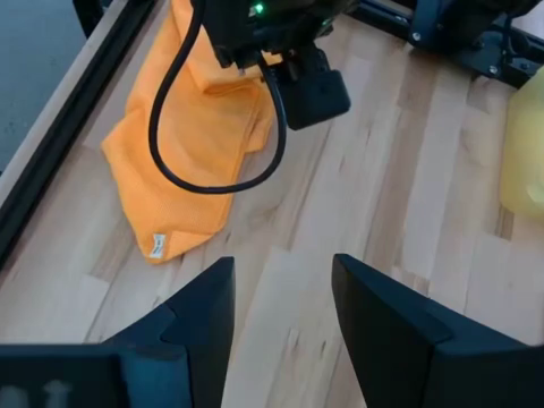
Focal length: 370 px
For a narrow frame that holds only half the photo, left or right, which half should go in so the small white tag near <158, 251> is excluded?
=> Right.
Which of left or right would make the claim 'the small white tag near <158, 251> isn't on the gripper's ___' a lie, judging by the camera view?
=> Left.
